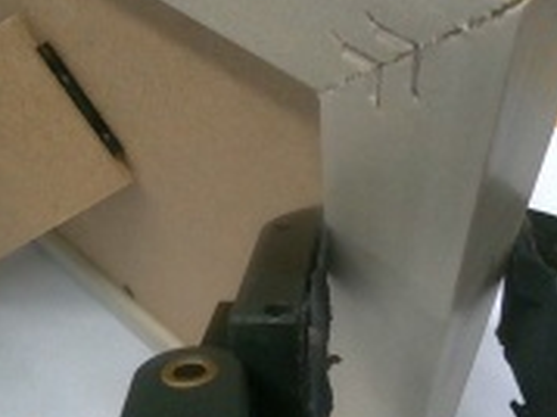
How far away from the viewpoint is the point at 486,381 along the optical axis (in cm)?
24.4

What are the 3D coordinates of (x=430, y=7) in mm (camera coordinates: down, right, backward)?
(-19, 14, -63)

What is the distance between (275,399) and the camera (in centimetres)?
7.3

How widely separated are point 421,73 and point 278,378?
3.5 centimetres

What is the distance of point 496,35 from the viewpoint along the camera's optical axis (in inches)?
2.36

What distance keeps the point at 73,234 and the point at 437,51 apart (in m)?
0.226

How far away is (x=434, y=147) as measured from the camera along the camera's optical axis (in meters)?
0.073

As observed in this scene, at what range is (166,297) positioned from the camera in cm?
23.4

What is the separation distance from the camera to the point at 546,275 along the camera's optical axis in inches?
3.25

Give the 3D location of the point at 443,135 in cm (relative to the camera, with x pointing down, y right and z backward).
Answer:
(-0.8, 1.8, -7.1)

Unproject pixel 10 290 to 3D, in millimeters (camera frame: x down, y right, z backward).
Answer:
(33, -107, -283)

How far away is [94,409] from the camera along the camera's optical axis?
24.6 centimetres

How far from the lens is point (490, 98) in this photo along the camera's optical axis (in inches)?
2.52

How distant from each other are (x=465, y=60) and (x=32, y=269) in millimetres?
258

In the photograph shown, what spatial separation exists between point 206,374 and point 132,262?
0.175m

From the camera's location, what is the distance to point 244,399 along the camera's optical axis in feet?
0.213

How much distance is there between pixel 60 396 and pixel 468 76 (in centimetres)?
22.4
